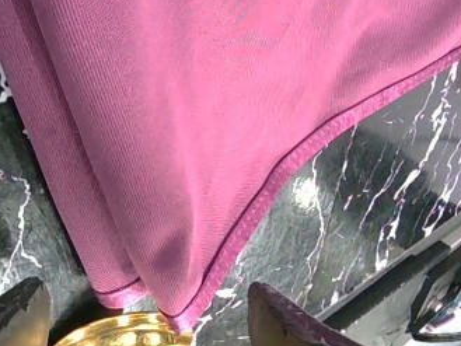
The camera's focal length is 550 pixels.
1. How far should the end effector advance along its axis to be level with the fabric at [192, 31]? Use meters. A rough figure will do.
0.05
2. Does the fabric at [192, 31] lie on the left-hand or right-hand side of the gripper?
right
